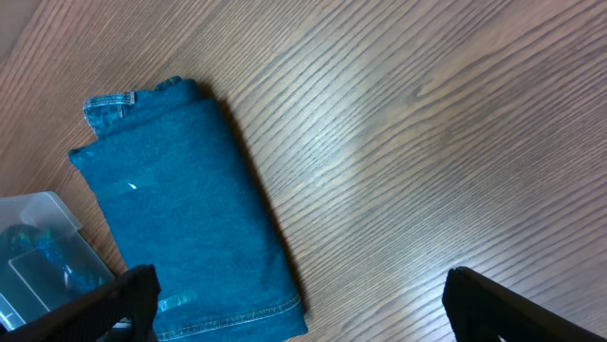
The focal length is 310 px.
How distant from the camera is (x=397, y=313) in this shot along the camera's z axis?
0.350m

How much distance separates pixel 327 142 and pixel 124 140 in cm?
20.5

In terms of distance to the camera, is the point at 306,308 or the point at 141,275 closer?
the point at 141,275

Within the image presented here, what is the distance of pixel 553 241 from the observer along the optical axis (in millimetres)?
300

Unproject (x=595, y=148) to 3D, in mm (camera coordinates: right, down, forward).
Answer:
(268, -19, 278)

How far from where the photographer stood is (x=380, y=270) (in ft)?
1.133

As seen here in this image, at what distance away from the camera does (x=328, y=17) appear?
30.7 cm

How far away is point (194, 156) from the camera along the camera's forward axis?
1.007 feet

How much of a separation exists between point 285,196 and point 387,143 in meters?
0.126

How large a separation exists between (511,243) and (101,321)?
1.165 ft

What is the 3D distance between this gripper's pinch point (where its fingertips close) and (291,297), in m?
0.266

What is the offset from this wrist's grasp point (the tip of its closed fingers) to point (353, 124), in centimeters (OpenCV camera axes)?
(5.5, -8.2, 22.7)

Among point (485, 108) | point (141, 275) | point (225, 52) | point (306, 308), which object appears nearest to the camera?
point (141, 275)

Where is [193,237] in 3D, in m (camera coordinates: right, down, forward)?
(-0.116, 0.072, 0.331)

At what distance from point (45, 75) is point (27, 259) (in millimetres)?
231

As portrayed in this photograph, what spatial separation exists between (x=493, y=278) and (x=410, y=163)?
0.491ft

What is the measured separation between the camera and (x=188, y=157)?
0.307m

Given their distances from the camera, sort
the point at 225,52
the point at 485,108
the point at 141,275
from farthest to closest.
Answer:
the point at 225,52
the point at 485,108
the point at 141,275

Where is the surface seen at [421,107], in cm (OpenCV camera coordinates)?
(12.0, -6.1, 30.4)

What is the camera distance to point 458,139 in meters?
0.302

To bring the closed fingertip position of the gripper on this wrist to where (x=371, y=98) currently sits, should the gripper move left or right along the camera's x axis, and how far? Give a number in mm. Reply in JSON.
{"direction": "right", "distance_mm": 72}

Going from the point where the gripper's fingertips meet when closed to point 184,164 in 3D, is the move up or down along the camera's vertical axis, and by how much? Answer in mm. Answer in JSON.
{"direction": "up", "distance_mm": 40}

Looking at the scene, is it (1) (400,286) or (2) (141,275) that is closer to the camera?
(2) (141,275)

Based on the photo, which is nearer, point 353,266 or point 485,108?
point 485,108

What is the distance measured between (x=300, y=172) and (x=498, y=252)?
8.72 inches

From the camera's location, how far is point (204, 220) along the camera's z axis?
1.069 ft

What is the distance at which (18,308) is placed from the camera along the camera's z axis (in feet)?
1.017
